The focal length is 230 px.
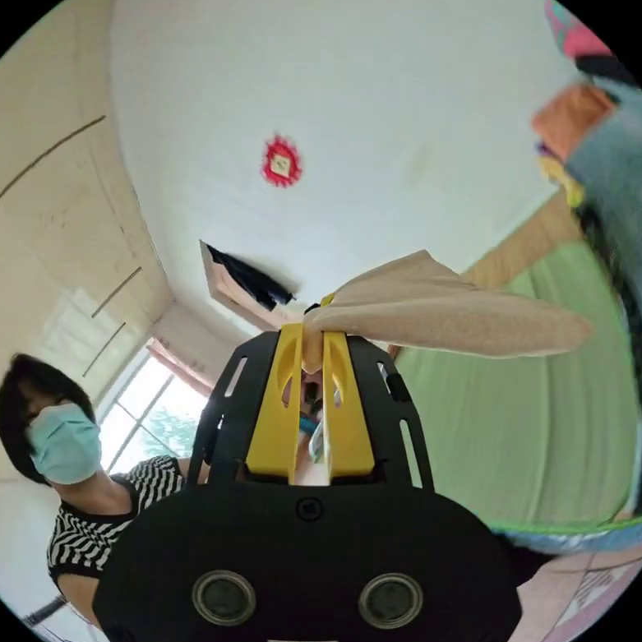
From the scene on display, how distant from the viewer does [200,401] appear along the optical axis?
160.00 inches

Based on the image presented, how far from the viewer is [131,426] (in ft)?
11.618

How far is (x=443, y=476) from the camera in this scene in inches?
23.97

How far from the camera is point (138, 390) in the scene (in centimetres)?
390.2

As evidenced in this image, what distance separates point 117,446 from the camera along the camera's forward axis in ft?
10.699

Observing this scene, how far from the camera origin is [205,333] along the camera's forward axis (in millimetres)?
4514

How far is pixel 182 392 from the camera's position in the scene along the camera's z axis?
161.64 inches
